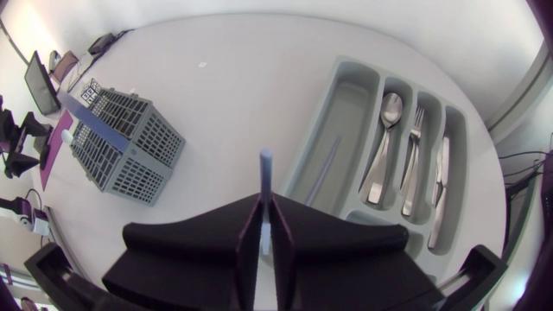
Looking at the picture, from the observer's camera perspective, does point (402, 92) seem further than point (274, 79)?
No

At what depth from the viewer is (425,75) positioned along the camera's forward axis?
1.109 ft

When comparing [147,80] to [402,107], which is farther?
[147,80]

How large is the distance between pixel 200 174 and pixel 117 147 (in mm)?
145

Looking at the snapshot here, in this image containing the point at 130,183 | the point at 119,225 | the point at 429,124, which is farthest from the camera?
the point at 119,225

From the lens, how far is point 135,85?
1.519ft

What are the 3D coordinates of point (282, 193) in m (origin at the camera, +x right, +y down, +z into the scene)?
(0.017, 0.058, 0.234)

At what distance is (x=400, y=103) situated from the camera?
284 mm

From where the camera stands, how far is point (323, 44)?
41.1 cm

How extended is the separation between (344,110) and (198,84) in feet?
1.021

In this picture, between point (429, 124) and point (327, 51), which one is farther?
point (327, 51)

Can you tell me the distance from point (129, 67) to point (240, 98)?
498 millimetres

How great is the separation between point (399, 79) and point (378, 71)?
4.0cm

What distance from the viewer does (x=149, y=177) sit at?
0.872 ft

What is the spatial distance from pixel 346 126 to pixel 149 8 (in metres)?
0.922

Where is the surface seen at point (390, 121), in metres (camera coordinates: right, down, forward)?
(0.205, -0.041, 0.285)

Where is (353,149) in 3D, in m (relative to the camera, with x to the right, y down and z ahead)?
(0.133, 0.005, 0.288)

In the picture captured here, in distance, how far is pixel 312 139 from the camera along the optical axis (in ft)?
0.931

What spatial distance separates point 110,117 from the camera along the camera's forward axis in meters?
0.247

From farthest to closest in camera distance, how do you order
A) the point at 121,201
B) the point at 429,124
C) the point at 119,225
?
the point at 121,201 → the point at 119,225 → the point at 429,124

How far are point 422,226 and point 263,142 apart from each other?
272 mm

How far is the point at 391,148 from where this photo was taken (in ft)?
0.896

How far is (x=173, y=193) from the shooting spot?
301mm
